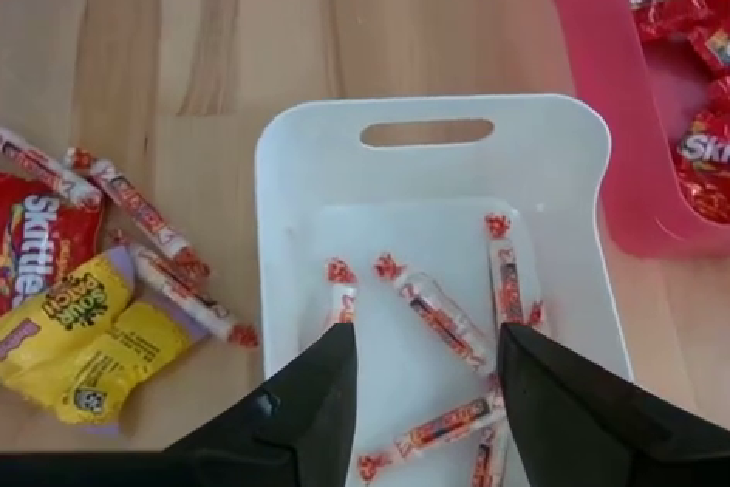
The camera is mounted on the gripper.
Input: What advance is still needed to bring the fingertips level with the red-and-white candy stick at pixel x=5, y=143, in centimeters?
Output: I'd say 14.8 cm.
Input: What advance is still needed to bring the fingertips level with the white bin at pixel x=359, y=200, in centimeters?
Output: I'd say 15.3 cm.
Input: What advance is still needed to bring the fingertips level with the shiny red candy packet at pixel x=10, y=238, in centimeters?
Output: I'd say 12.1 cm.
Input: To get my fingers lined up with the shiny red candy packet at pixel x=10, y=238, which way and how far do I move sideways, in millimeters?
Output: Estimate: 186 mm left.
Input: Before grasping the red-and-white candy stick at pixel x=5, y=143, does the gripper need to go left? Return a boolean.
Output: True
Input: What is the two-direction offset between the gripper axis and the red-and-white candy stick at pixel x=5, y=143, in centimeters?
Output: You'd move 19.7 cm left and 2.6 cm up.
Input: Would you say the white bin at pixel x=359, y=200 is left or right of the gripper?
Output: Hmm, left.
